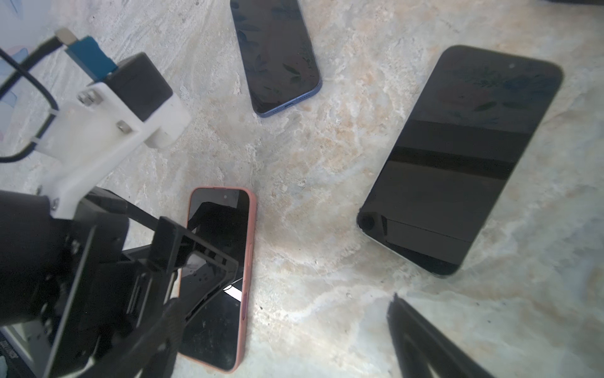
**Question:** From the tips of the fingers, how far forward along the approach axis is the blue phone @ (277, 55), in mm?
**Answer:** 181

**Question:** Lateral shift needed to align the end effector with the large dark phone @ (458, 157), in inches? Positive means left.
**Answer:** -4.7

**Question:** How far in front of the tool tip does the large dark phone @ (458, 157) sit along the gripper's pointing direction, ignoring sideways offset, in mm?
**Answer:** 75

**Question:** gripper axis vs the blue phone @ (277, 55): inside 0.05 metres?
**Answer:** no

